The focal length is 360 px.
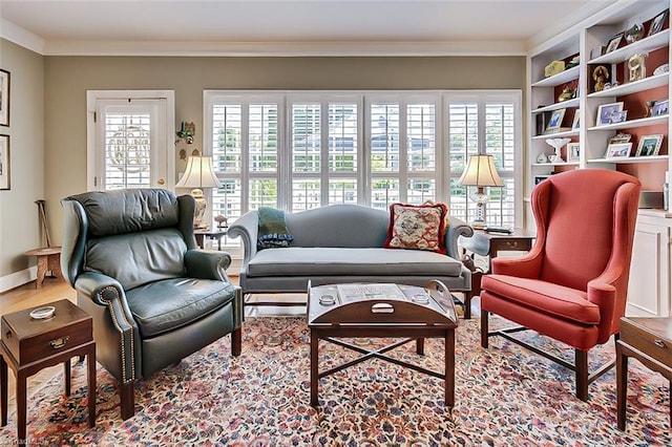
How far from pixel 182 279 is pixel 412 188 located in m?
2.81

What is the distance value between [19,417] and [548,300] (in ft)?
8.38

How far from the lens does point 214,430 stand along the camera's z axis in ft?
5.35

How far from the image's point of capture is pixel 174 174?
4215mm

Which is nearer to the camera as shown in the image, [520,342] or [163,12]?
[520,342]

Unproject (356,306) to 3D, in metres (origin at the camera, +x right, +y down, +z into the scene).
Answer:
(0.10, 0.42, 1.80)

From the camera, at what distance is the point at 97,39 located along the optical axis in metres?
4.02

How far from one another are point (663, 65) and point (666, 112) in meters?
0.40

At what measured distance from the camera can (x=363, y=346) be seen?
7.88 feet

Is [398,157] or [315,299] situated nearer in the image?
[315,299]

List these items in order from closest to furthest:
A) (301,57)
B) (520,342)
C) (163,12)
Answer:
(520,342), (163,12), (301,57)

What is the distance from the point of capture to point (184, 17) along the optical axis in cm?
349

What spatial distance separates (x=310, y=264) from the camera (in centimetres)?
295

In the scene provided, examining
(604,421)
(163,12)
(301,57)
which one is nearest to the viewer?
(604,421)

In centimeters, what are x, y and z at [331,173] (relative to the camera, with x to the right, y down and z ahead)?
(-6, -58, 422)

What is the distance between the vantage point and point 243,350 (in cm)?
242

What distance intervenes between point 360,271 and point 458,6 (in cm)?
258

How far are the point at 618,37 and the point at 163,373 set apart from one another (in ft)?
14.3

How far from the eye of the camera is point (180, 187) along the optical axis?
152 inches

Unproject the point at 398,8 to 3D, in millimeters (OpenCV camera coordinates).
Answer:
(580, -1994, 3344)

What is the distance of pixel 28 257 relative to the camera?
158 inches

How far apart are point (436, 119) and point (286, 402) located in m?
3.49

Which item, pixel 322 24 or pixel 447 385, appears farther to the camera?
pixel 322 24
